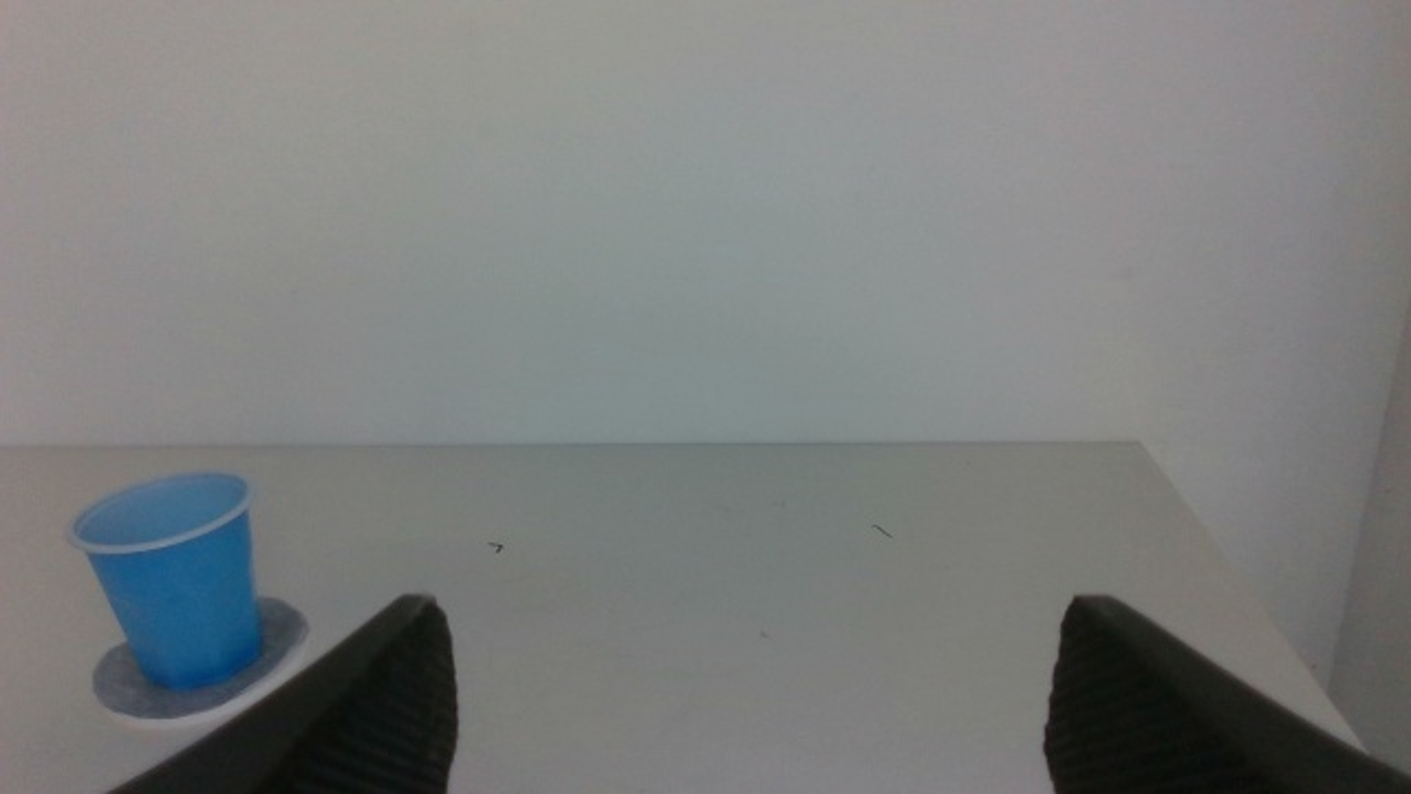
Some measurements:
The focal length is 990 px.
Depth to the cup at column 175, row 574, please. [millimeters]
402 millimeters
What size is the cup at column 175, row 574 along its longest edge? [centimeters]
9.2 centimeters
